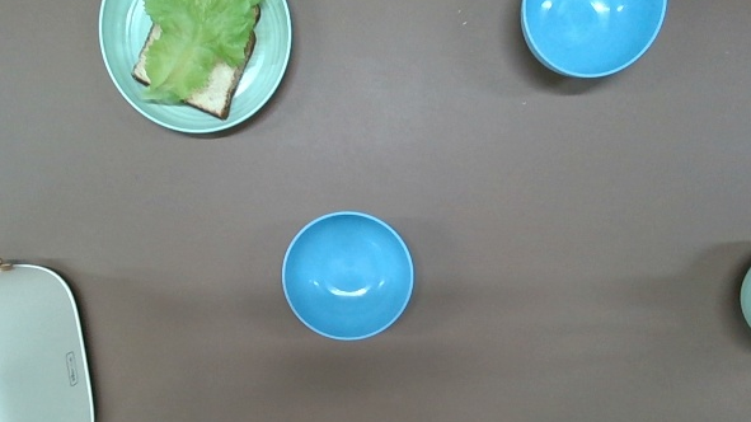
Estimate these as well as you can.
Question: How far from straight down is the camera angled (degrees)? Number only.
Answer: 3

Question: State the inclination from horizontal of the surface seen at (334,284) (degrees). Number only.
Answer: 8

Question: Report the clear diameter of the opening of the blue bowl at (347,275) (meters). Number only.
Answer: 0.125

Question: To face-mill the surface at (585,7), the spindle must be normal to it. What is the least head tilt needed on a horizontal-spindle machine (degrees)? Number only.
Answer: 88

